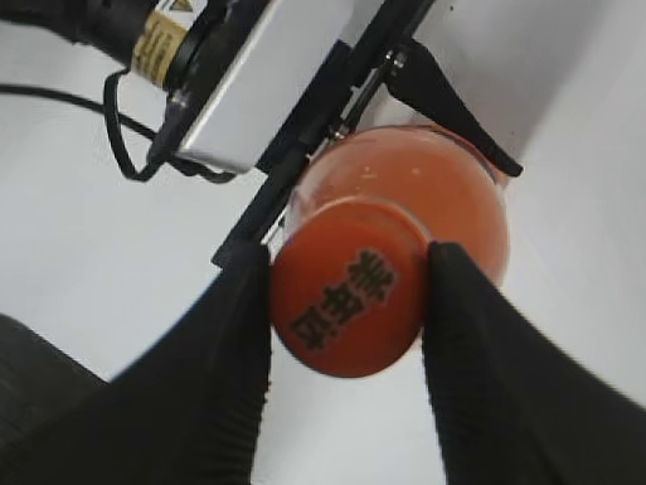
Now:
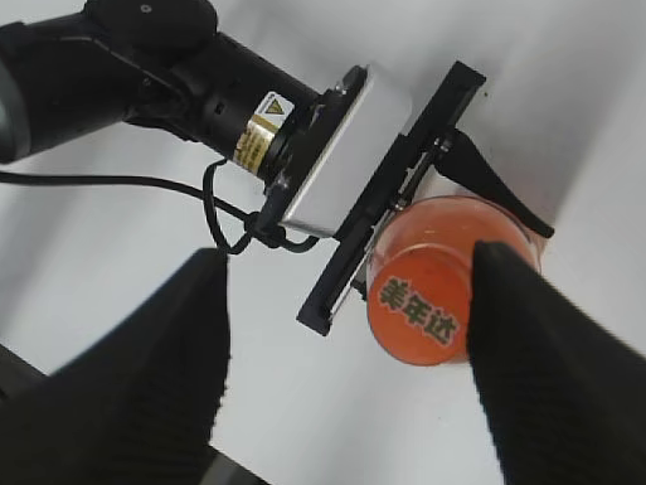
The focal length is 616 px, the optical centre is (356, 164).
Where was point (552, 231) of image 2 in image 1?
[520, 169]
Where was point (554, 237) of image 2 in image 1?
[523, 175]
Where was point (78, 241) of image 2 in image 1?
out of view
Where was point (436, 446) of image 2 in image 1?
[375, 397]
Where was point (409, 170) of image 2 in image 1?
[355, 90]
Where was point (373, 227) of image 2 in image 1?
[309, 158]
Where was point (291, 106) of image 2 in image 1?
[203, 2]
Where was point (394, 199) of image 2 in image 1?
[334, 126]
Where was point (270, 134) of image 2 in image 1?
[175, 37]
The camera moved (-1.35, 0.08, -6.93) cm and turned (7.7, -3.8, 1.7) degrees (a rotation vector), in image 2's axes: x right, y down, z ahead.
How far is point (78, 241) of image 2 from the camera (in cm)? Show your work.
Match in image 1: out of view, so can't triangulate
Depth by eye ≈ 52.6 cm
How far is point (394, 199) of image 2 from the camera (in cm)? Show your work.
Match in image 1: (334, 126)
Lens distortion: small
With the camera's turn undone = (334, 126) rotated by (-7.7, 3.8, -1.7) degrees = (375, 209)
Disparity in x = 375 − 394 = -19 px
Pixels from centre = 375 − 356 = 19 px
Depth = (focal length × move right − pixels from centre × move ahead) / disparity = (616 × (-1.35) − 19 × (-6.93)) / (-19) = (-831.6 − (-131.67)) / (-19) = -699.93 / (-19) = 36.8 cm
